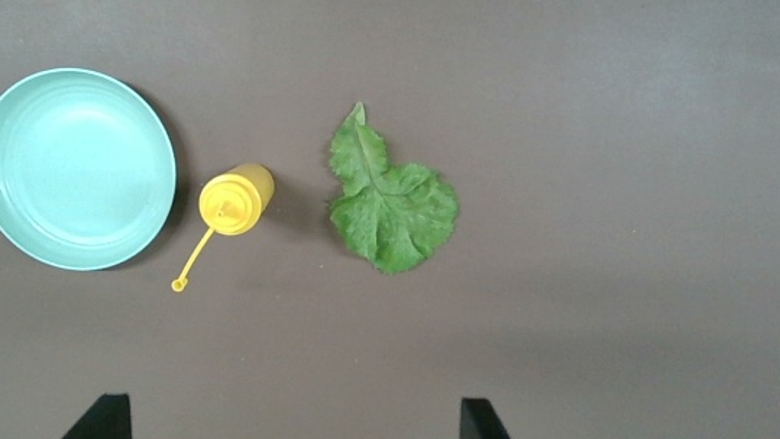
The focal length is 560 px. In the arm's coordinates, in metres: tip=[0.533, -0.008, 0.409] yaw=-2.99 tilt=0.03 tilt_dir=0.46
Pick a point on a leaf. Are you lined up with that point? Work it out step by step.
Leaf: at (394, 215)
Where the gripper would land: (334, 217)
Offset right in the image ≈ 0.060 m
Offset up in the image ≈ 0.000 m
Image right, in the arm's axes = (cos(yaw), sin(yaw)) = (cos(-2.99), sin(-2.99)) = (-0.989, -0.151)
Image up, in the arm's axes = (-sin(yaw), cos(yaw)) = (0.151, -0.989)
Move = offset right × image right + offset up × image up = 0.060 × (-0.989, -0.151) + 0.000 × (0.151, -0.989) = (-0.059, -0.009) m
Goal = tip + move = (0.533, -0.008) + (-0.059, -0.009) = (0.474, -0.017) m
Length of the move = √((-0.059)² + (-0.009)²) = 0.060 m
Lined up (within 0.02 m)? 0.060 ≥ 0.02, so no
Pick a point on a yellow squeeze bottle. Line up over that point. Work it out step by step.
Yellow squeeze bottle: at (236, 196)
Where the gripper would land: (334, 217)
Offset right in the image ≈ -0.069 m
Offset up in the image ≈ 0.036 m
Image right, in the arm's axes = (cos(yaw), sin(yaw)) = (cos(-2.99), sin(-2.99)) = (-0.989, -0.151)
Image up, in the arm's axes = (-sin(yaw), cos(yaw)) = (0.151, -0.989)
Move = offset right × image right + offset up × image up = -0.069 × (-0.989, -0.151) + 0.036 × (0.151, -0.989) = (0.074, -0.025) m
Goal = tip + move = (0.533, -0.008) + (0.074, -0.025) = (0.607, -0.033) m
Length of the move = √(0.074² + (-0.025)²) = 0.078 m
Lined up before moving (within 0.02 m)? 0.078 ≥ 0.02, so no
